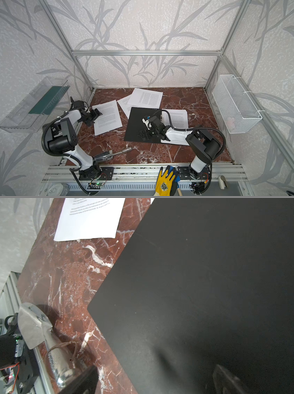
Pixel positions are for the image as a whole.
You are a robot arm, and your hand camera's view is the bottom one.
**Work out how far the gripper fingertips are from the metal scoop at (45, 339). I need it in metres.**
0.229 m

